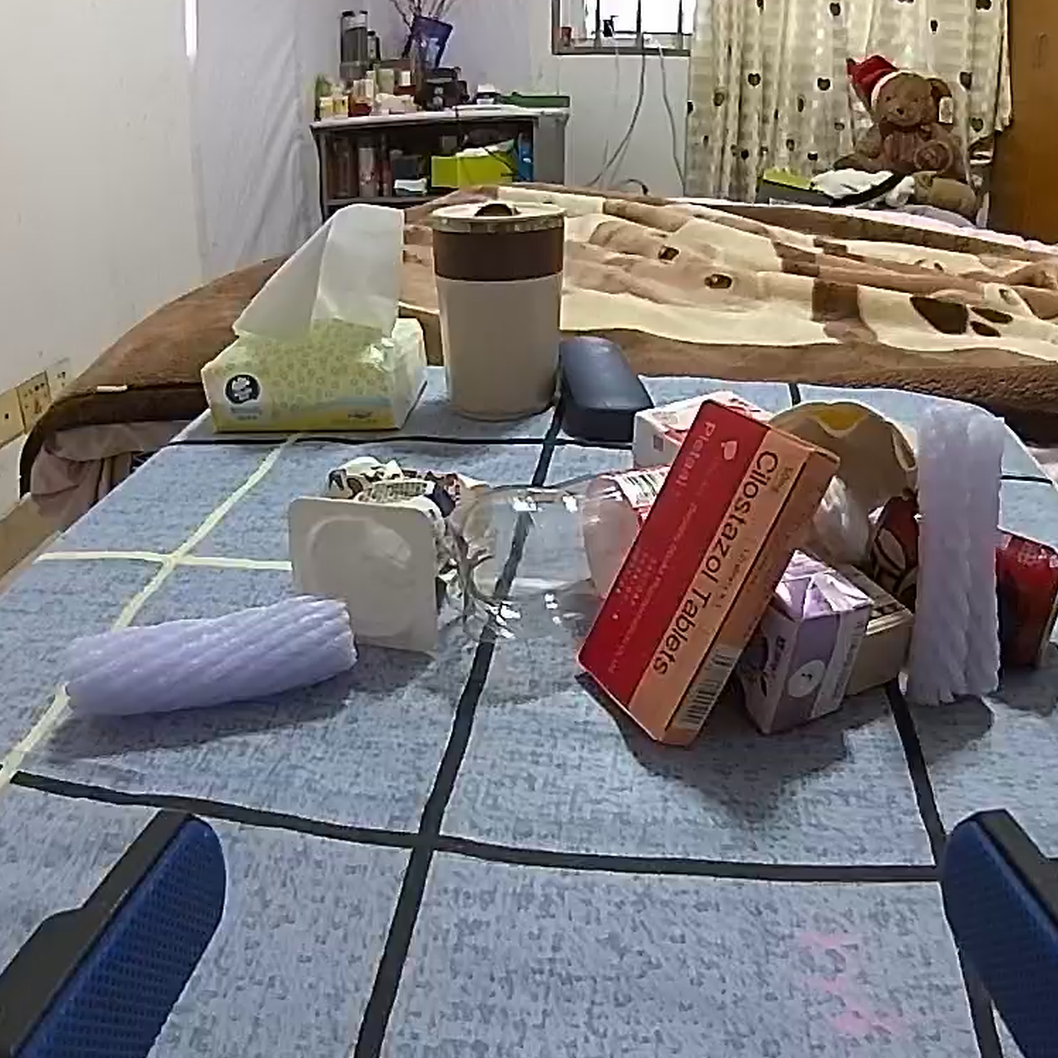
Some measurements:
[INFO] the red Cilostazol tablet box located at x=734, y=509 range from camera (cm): 28.7
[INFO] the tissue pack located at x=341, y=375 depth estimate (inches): 20.7
